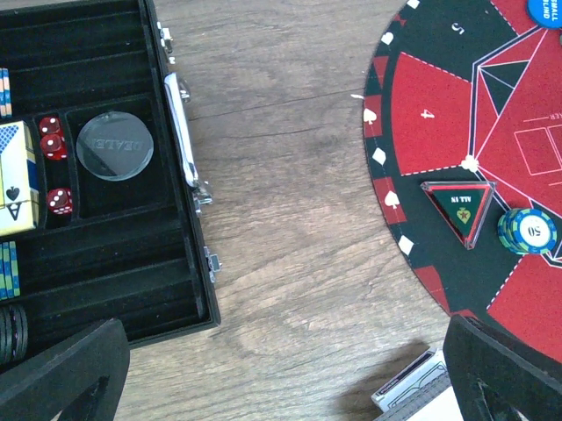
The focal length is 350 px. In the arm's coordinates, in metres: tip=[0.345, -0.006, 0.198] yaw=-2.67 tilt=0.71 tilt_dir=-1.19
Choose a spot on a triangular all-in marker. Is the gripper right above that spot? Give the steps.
Triangular all-in marker: pixel (463, 202)
Where the gripper would land: (270, 321)
Gap right in the image: about 0.173 m
Gap up in the image: about 0.100 m
Image right, in the arm's axes = (cos(yaw), sin(yaw)) = (cos(-2.67), sin(-2.67)) = (-0.891, -0.454)
Image up, in the arm's axes = (-sin(yaw), cos(yaw)) = (0.454, -0.891)
Move = gap right * image right + gap up * image up = 0.173 * (-0.891, -0.454) + 0.100 * (0.454, -0.891) = (-0.109, -0.168) m
New position = tip + move = (0.345, -0.006) + (-0.109, -0.168) = (0.236, -0.174) m
Length of the move = sqrt((-0.109)^2 + (-0.168)^2) = 0.200 m
Lined up (within 0.02 m)? 0.200 >= 0.02, so no
